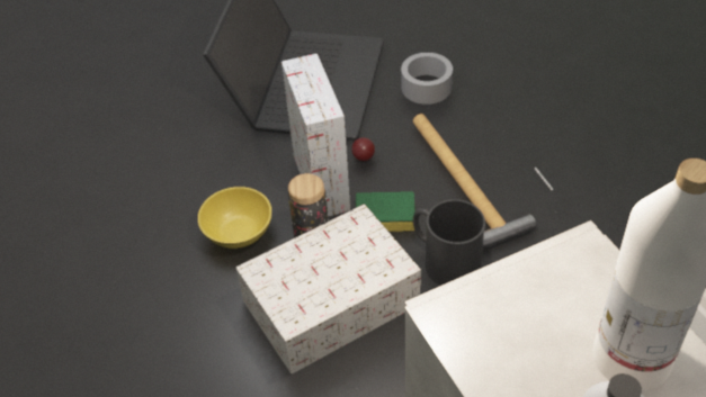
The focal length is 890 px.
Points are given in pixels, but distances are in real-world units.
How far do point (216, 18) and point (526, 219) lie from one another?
0.86 metres

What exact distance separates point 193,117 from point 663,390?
106.1cm

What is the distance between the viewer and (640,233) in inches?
33.79

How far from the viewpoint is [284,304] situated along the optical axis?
1.33 meters

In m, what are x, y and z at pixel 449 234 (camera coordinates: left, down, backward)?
(-0.160, 0.060, -1.487)

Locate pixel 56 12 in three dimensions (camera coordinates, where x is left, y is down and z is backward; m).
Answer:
(0.673, -0.422, -2.008)

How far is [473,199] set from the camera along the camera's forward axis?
155.2 centimetres

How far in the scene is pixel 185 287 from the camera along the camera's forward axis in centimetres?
147.5

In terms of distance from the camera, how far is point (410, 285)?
1.38 metres

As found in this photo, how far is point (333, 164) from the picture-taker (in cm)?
147.5

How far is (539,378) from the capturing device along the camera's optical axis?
1028 mm

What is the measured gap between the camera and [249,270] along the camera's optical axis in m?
1.38

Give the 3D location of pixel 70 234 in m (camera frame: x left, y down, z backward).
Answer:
(0.498, 0.064, -1.562)

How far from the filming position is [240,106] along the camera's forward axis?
5.495 ft

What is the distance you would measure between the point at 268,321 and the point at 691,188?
706 millimetres
